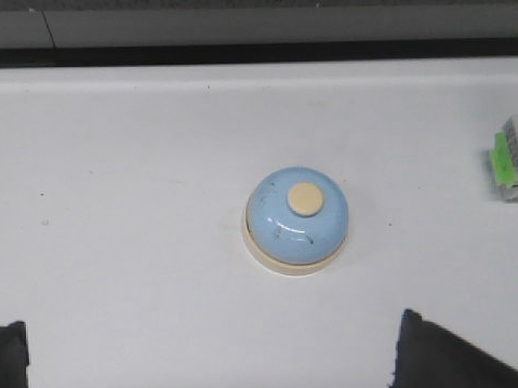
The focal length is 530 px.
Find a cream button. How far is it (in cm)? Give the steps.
Position in the image: (305, 197)
Opposite edges: (288, 199), (323, 199)
Apparent size = 323 - 288 = 35 px
Real size ≈ 1.9 cm
Depth = focal length × real size / apparent size = 530 × 1.9 / 35 = 28.8 cm
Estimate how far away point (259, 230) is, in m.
0.302
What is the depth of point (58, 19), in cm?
33.4
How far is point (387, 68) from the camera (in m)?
0.372
